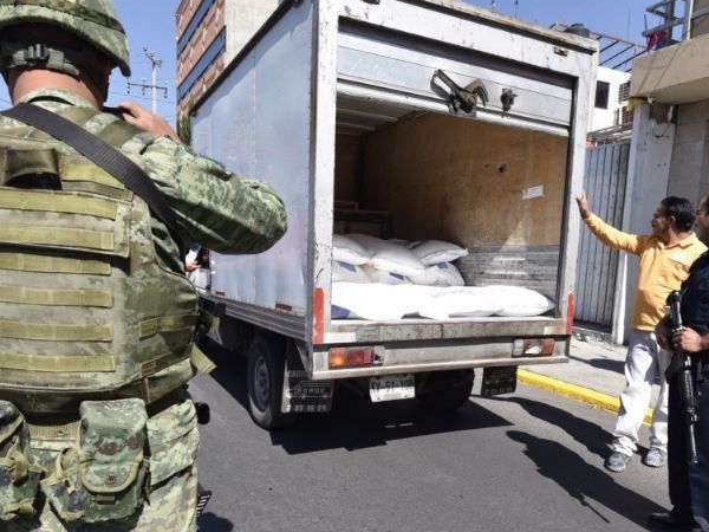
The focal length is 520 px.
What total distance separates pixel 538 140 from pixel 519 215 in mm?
615

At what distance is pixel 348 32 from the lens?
9.43 ft

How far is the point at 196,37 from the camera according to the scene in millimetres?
29141

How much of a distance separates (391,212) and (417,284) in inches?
69.5

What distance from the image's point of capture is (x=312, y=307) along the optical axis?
113 inches

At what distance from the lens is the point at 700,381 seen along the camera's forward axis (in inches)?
100

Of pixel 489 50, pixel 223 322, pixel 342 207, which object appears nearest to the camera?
pixel 489 50

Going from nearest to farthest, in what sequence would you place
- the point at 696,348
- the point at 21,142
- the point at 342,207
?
the point at 21,142 → the point at 696,348 → the point at 342,207

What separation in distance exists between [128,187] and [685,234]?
12.2 ft

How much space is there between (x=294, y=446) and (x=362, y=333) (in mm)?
1105

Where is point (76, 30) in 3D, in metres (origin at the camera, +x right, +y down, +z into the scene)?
(-0.66, -0.56, 1.22)

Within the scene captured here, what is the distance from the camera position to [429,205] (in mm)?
5379

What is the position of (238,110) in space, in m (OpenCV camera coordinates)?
(-0.93, -1.25, 4.12)

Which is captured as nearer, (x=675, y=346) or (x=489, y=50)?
(x=675, y=346)

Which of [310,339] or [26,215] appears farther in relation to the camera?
[310,339]

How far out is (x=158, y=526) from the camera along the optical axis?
48.2 inches

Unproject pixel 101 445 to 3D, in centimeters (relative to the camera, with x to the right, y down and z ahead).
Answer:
(-54, 38, 112)

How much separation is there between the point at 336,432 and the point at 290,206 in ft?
5.70

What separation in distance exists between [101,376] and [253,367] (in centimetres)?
283

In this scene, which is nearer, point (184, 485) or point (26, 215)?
point (26, 215)

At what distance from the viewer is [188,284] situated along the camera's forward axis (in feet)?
4.23

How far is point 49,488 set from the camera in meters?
1.15

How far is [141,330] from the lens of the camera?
1188mm
